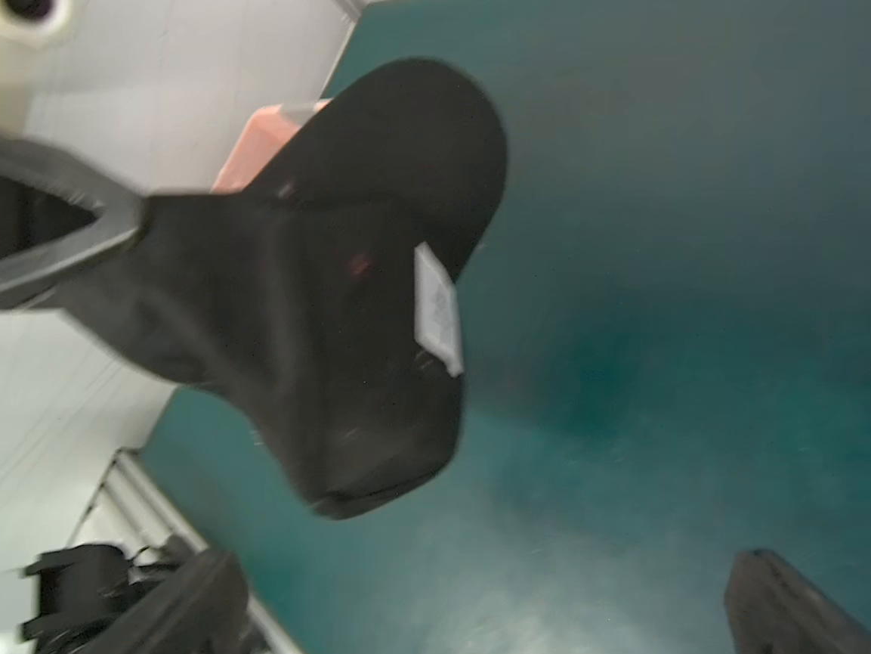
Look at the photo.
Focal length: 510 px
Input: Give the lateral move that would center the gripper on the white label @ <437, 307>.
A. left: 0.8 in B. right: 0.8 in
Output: A
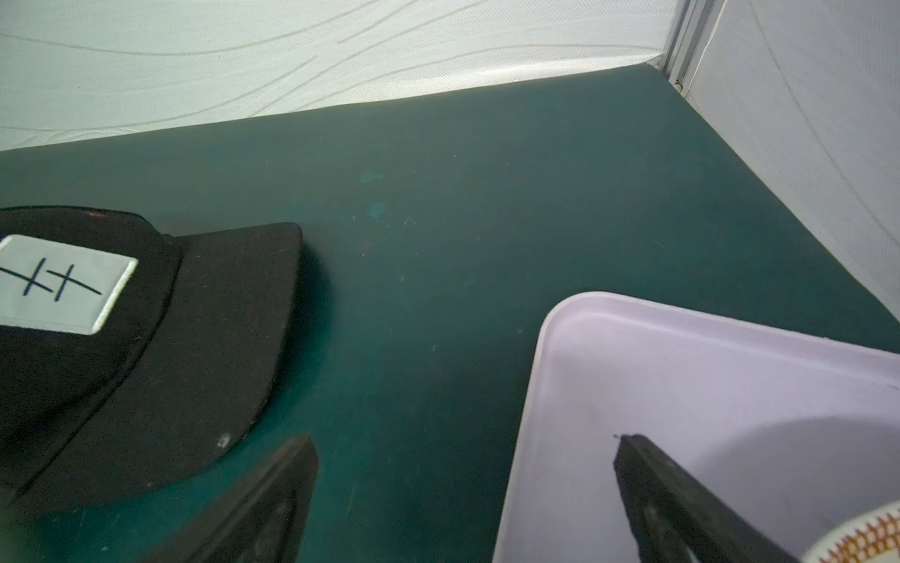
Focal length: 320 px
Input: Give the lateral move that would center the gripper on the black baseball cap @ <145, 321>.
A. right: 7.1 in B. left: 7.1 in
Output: B
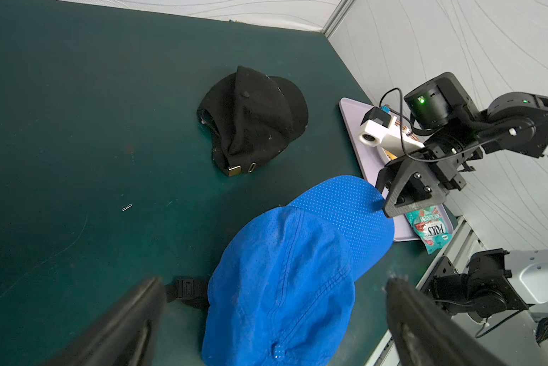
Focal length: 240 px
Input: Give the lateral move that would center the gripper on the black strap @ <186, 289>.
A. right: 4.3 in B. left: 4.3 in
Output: B
